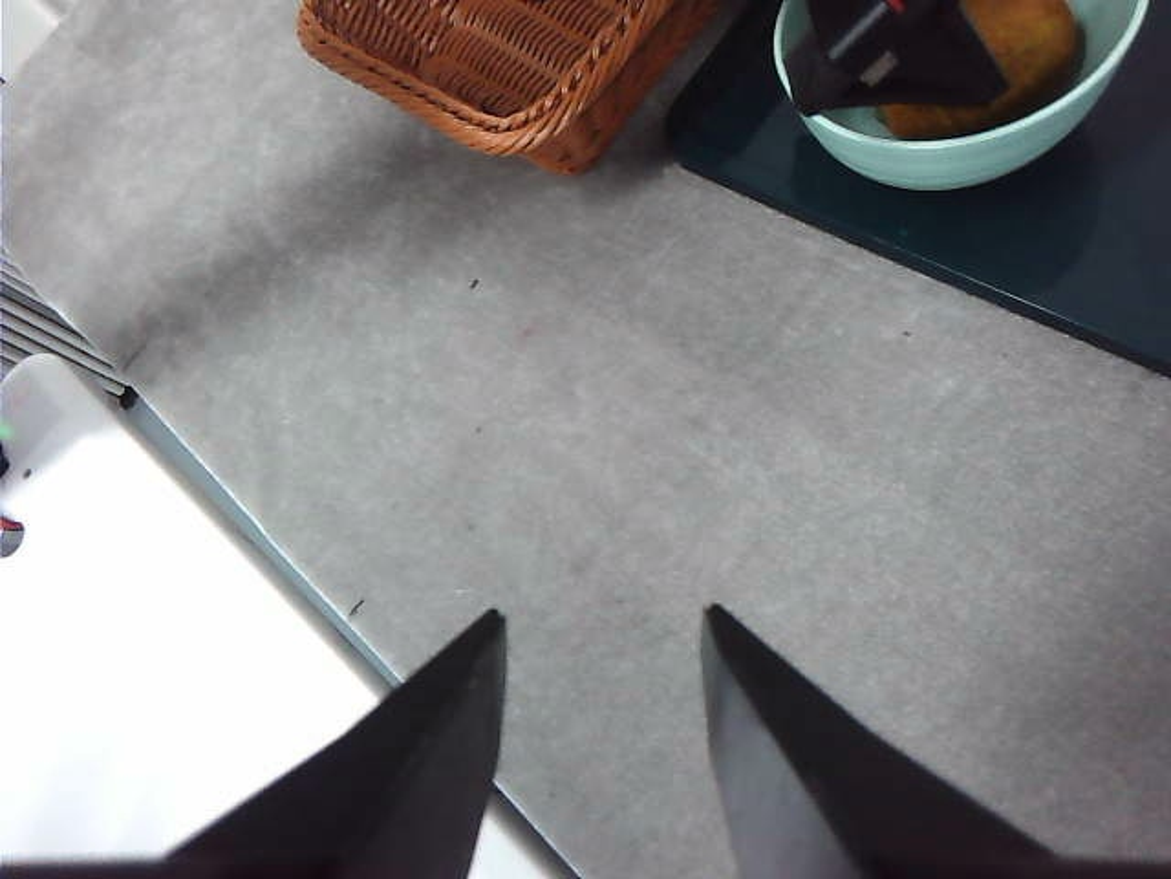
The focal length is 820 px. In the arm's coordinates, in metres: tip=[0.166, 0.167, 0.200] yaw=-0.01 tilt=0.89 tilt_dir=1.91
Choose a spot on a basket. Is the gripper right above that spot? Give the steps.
Basket: pixel (496, 63)
Where the gripper would land: (809, 749)
Error right in the image ≈ -0.121 m
Error up in the image ≈ 0.334 m
Image right, in the arm's axes = (cos(yaw), sin(yaw)) = (cos(-0.01), sin(-0.01)) = (1.000, -0.010)
Image up, in the arm's axes = (-sin(yaw), cos(yaw)) = (0.010, 1.000)
Move = error right · image right + error up · image up = -0.121 · (1.000, -0.010) + 0.334 · (0.010, 1.000) = (-0.118, 0.335) m
Goal = tip + move = (0.166, 0.167) + (-0.118, 0.335) = (0.048, 0.502) m
Distance to move = √((-0.118)² + 0.335²) = 0.355 m
Lined up (within 0.02 m)? 0.355 ≥ 0.02, so no
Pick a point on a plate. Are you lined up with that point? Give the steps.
Plate: pixel (1080, 240)
Where the gripper would land: (809, 749)
Error right in the image ≈ 0.114 m
Error up in the image ≈ 0.168 m
Image right, in the arm's axes = (cos(yaw), sin(yaw)) = (cos(-0.01), sin(-0.01)) = (1.000, -0.010)
Image up, in the arm's axes = (-sin(yaw), cos(yaw)) = (0.010, 1.000)
Move = error right · image right + error up · image up = 0.114 · (1.000, -0.010) + 0.168 · (0.010, 1.000) = (0.116, 0.167) m
Goal = tip + move = (0.166, 0.167) + (0.116, 0.167) = (0.282, 0.334) m
Distance to move = √(0.116² + 0.167²) = 0.203 m
Lined up (within 0.02 m)? 0.203 ≥ 0.02, so no
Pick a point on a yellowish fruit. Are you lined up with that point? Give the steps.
Yellowish fruit: pixel (998, 55)
Where the gripper would land: (809, 749)
Error right in the image ≈ 0.094 m
Error up in the image ≈ 0.212 m
Image right, in the arm's axes = (cos(yaw), sin(yaw)) = (cos(-0.01), sin(-0.01)) = (1.000, -0.010)
Image up, in the arm's axes = (-sin(yaw), cos(yaw)) = (0.010, 1.000)
Move = error right · image right + error up · image up = 0.094 · (1.000, -0.010) + 0.212 · (0.010, 1.000) = (0.096, 0.211) m
Goal = tip + move = (0.166, 0.167) + (0.096, 0.211) = (0.262, 0.378) m
Distance to move = √(0.096² + 0.211²) = 0.232 m
Lined up (within 0.02 m)? 0.232 ≥ 0.02, so no
